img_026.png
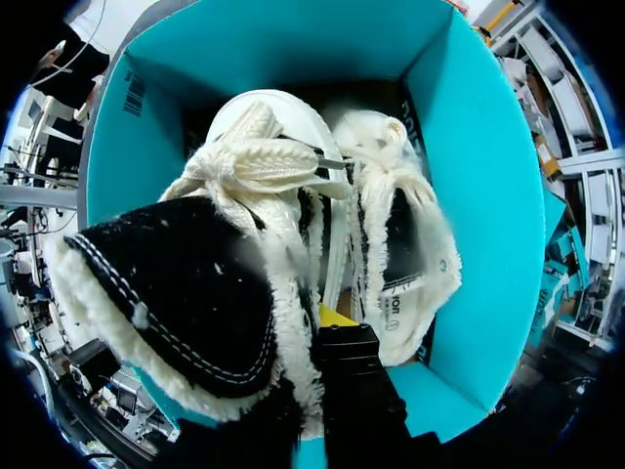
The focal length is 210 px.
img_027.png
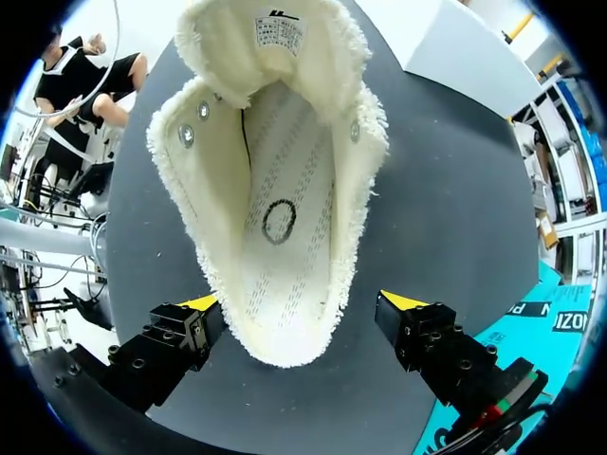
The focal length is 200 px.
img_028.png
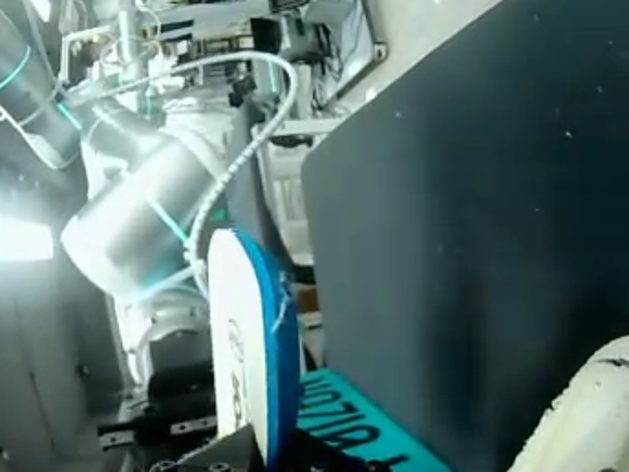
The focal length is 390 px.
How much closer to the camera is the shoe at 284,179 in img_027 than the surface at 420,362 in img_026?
0.066 m.
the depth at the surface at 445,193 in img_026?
Approximately 0.168 m.
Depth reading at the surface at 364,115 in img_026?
Approximately 0.160 m.
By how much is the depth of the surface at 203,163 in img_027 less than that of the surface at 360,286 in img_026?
0.068 m.
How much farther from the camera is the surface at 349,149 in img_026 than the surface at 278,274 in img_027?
0.027 m.
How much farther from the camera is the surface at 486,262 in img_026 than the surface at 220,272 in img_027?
0.033 m.
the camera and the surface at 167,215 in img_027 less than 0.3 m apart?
Yes.
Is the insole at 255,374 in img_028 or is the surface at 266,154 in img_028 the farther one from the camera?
The surface at 266,154 in img_028.
